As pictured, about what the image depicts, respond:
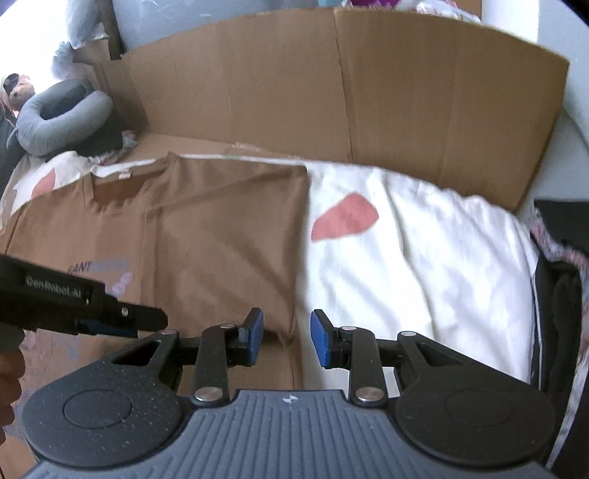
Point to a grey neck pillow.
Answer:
[62,114]

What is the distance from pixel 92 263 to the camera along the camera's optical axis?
0.26 m

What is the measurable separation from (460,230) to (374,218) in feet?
0.30

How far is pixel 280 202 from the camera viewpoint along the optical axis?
0.29 metres

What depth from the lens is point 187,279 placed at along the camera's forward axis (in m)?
0.24

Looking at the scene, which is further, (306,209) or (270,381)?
(306,209)

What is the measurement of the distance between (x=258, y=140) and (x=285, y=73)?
0.14 m

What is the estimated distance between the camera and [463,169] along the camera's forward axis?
0.26 metres

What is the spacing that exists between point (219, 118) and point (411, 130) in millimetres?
323

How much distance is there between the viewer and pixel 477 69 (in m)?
0.16

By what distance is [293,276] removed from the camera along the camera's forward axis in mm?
232

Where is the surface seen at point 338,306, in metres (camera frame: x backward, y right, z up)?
(-0.216, 0.038, -0.049)

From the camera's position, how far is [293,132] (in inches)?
14.47

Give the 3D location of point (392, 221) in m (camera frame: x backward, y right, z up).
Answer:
(-0.256, 0.100, 0.025)

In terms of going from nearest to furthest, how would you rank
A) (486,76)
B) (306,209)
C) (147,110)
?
(486,76) → (306,209) → (147,110)

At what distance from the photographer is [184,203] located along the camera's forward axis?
12.38 inches

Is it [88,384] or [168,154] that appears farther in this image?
[168,154]

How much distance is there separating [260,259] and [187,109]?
0.39 meters
